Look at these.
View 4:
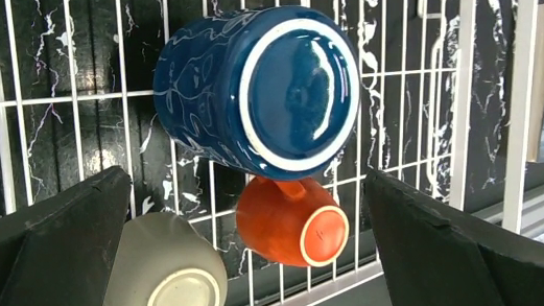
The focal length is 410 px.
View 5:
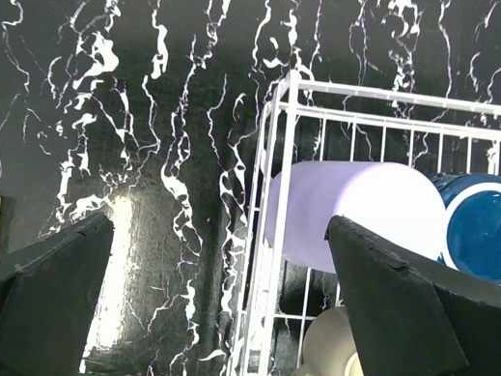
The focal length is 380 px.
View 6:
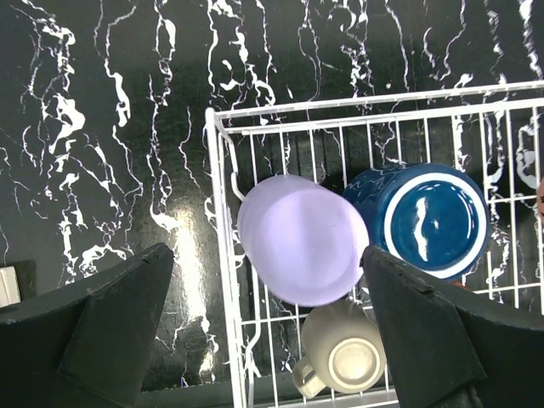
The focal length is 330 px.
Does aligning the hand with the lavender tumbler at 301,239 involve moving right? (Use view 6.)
Yes.
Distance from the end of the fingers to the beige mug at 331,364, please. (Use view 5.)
About 0.175 meters straight-line.
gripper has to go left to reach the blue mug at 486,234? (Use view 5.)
No.
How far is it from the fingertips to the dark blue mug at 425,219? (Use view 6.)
It's 0.124 meters.
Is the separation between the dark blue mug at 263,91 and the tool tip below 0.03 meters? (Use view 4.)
No.
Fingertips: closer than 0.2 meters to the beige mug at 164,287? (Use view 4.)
Yes.
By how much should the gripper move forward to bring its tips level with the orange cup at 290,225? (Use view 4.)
Around 0.029 meters forward.
